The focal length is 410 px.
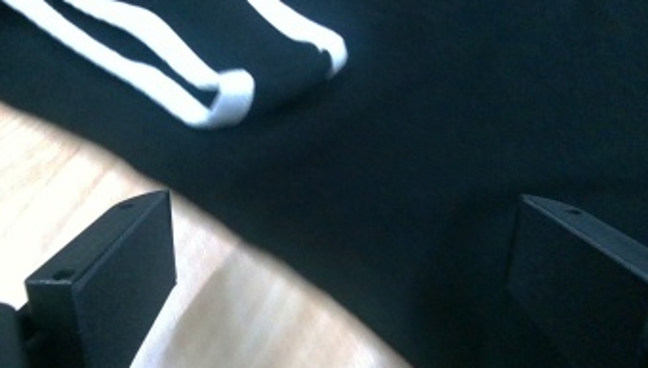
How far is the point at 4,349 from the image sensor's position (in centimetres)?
5.0

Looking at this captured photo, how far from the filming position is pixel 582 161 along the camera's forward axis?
14.0cm

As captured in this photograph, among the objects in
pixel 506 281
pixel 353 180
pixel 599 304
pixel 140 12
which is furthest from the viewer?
pixel 140 12

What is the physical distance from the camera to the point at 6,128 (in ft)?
0.42

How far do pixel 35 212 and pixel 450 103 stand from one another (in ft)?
0.45

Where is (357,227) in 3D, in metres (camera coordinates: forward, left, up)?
(0.120, -0.009, -0.013)

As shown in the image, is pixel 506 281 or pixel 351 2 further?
pixel 351 2

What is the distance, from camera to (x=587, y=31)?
17.5 centimetres

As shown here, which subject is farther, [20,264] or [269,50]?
[269,50]

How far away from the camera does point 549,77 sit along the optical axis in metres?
0.16

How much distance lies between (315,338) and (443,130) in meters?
0.08

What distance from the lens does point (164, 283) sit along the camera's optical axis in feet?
0.30

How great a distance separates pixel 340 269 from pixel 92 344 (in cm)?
6.7

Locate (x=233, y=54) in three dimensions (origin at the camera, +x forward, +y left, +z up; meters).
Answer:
(0.145, 0.032, 0.046)

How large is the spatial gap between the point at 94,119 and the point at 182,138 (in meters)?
0.03

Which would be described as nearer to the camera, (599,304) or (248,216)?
(599,304)

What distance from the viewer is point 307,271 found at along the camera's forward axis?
0.372 ft

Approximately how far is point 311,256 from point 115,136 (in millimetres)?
75

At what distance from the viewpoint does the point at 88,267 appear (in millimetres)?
60

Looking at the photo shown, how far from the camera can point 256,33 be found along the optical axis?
0.499ft

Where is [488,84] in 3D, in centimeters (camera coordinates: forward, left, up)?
(15.4, -6.0, 3.6)

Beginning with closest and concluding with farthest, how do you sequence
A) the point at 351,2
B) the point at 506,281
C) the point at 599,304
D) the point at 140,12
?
the point at 599,304 → the point at 506,281 → the point at 140,12 → the point at 351,2

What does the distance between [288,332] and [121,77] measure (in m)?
0.10
